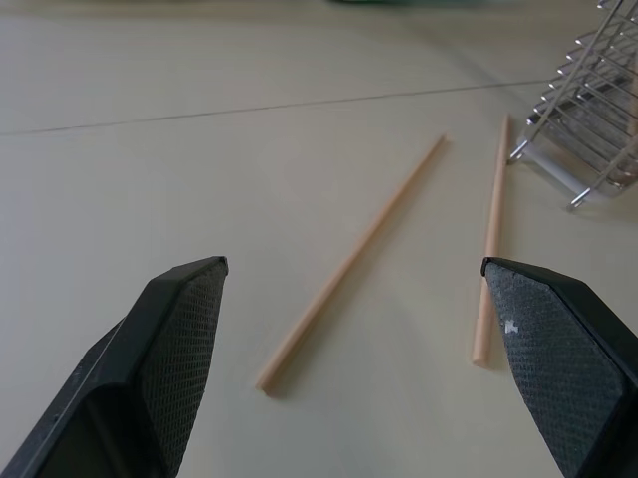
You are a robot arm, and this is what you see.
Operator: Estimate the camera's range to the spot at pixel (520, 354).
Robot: 3.4 inches
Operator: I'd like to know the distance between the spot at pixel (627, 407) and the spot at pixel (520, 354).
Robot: 1.1 inches
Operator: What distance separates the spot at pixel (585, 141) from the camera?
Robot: 11.7 inches
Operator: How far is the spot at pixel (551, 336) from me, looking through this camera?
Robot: 2.9 inches
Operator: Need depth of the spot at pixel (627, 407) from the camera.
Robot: 2.3 inches
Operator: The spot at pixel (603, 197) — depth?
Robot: 11.1 inches
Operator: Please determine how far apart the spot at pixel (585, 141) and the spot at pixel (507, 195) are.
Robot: 3.4 inches
